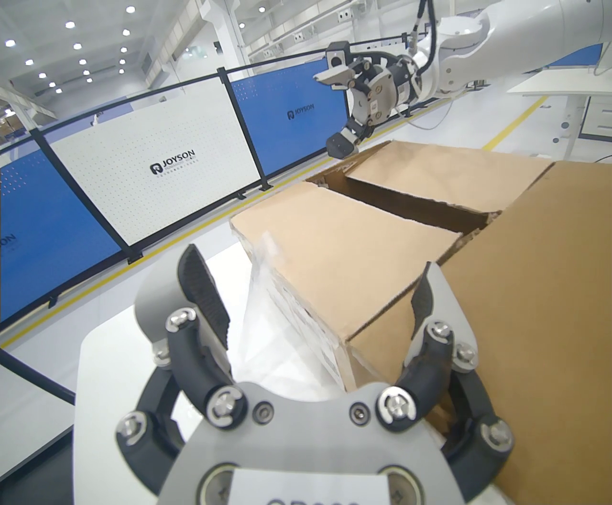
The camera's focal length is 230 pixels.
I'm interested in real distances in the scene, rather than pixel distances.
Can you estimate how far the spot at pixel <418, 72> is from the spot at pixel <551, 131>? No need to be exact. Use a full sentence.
The straight-line distance between the spot at pixel <551, 131> and the spot at pixel <418, 72> is 123 inches.
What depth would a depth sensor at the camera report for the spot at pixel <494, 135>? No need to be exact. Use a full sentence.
The camera is separated from the spot at pixel <494, 135> by 92 inches.
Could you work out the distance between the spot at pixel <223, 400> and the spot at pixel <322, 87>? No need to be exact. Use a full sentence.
The straight-line distance between the spot at pixel <223, 400> and the spot at pixel <322, 87> is 129 inches.
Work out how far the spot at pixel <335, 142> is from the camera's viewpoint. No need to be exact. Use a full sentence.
The z-distance from the camera to the spot at pixel <335, 142> is 15 inches.
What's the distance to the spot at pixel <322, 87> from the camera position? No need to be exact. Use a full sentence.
The spot at pixel <322, 87> has a depth from the camera of 104 inches.
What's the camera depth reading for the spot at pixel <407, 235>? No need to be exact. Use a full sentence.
The spot at pixel <407, 235> lies at roughly 7 inches from the camera.
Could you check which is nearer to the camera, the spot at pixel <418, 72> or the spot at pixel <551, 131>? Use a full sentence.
For the spot at pixel <418, 72> versus the spot at pixel <551, 131>, closer to the camera is the spot at pixel <418, 72>.
